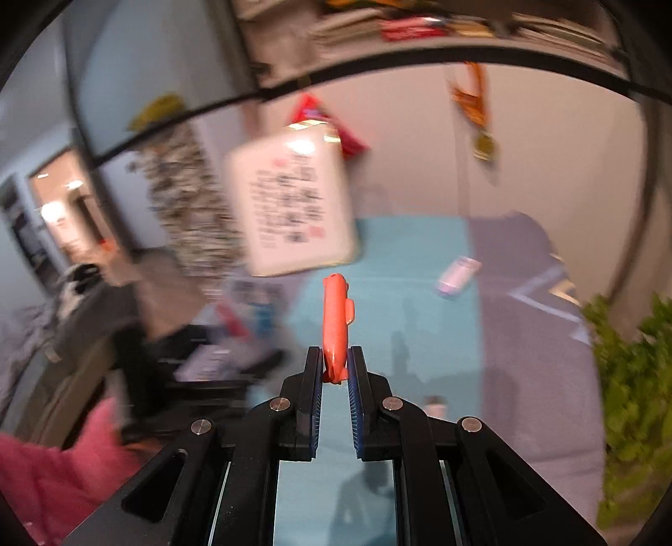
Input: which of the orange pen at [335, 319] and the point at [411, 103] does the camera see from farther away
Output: The point at [411, 103].
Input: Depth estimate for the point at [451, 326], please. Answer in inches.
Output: Roughly 11.0 inches.
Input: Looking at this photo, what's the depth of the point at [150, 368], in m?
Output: Roughly 0.130 metres.
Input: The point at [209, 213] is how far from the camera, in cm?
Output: Roughly 108.1 centimetres.
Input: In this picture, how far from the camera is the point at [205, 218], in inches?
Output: Roughly 44.3 inches.
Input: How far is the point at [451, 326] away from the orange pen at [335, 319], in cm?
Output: Roughly 20.3 centimetres.
